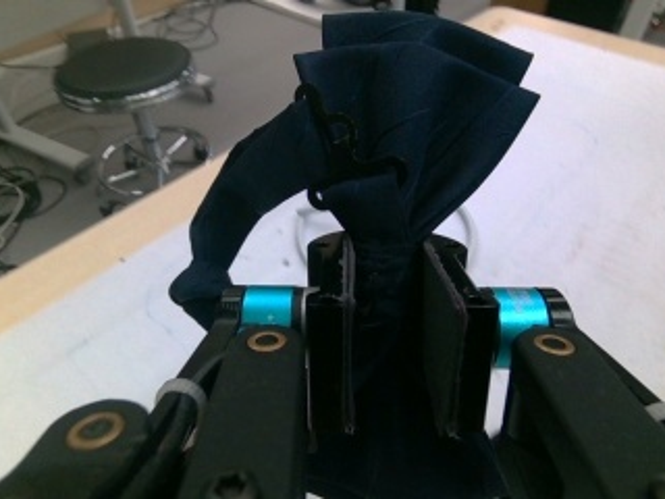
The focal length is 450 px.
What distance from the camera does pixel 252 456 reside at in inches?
1.92

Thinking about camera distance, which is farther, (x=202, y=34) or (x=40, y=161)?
(x=202, y=34)

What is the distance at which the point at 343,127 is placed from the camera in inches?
3.36

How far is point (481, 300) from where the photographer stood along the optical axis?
0.077 m

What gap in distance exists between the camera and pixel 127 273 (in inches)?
12.88

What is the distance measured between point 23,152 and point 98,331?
5.169ft

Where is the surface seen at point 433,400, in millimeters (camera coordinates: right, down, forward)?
(20, 30, 88)

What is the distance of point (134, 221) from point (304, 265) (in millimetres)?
166

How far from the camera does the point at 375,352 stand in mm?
96

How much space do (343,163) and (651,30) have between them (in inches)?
104.82

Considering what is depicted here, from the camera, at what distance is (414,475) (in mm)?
87

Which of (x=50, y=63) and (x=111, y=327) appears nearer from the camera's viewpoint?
(x=111, y=327)

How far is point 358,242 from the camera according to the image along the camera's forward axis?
0.095 m

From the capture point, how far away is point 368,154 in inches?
3.41

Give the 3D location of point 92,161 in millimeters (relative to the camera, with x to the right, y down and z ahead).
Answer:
(-761, -281, 1435)

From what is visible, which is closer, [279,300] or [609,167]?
[279,300]

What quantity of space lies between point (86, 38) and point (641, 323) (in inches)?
94.41

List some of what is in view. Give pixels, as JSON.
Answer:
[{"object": "navy bow tie", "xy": [412, 115]}]
